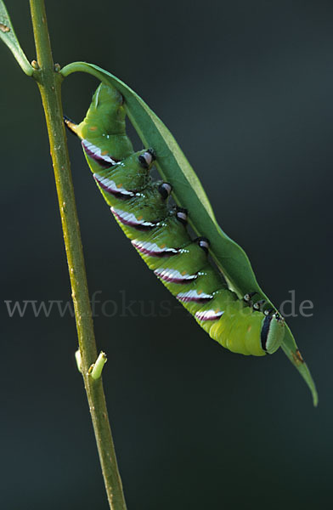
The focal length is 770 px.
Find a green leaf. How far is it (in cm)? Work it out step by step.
Pixel: (194, 200)
Edges: (84, 62), (316, 404)
Size in pixels = √((316 − 84)² + (404 − 62)²) = 413 px
Real size ≈ 9.5 cm
Distance from the camera = focal length × real size ÷ size in pixels = 770 × 9.5 ÷ 413 = 17.7 cm
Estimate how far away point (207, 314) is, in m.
0.203
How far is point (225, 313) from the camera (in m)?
0.199
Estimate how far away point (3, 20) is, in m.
0.164
